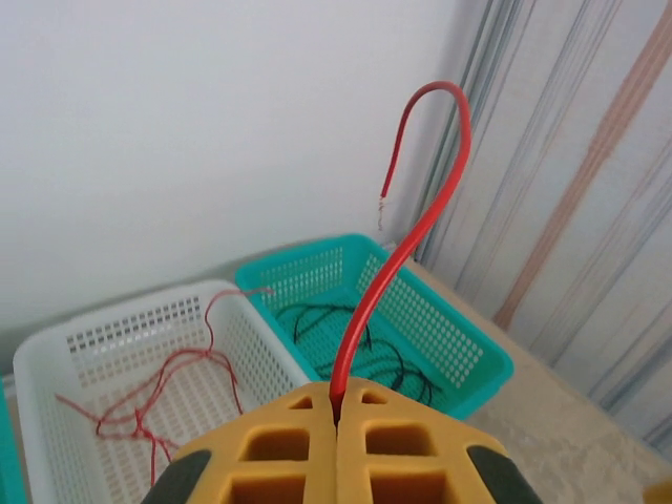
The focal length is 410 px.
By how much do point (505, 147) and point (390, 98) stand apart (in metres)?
0.23

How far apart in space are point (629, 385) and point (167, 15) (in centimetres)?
85.8

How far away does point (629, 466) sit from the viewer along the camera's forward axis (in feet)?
1.88

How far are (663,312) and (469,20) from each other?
56.4cm

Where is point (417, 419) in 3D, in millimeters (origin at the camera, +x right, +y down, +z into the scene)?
(15, 30, 71)

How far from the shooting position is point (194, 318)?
58.6 centimetres

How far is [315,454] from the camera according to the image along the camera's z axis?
0.204 feet

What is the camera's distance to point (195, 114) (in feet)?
1.77

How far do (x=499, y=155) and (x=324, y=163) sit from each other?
0.32m

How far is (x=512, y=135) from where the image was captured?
71.9cm

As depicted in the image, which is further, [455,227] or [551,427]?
[455,227]

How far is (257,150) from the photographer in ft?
2.06

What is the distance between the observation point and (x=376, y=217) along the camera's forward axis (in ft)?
3.02

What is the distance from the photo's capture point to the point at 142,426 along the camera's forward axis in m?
0.50

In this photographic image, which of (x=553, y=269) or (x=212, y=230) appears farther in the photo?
(x=553, y=269)

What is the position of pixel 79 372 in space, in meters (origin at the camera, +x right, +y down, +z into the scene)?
(-0.317, 0.154, 0.508)

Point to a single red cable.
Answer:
(404,252)

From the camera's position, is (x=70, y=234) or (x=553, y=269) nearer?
(x=70, y=234)
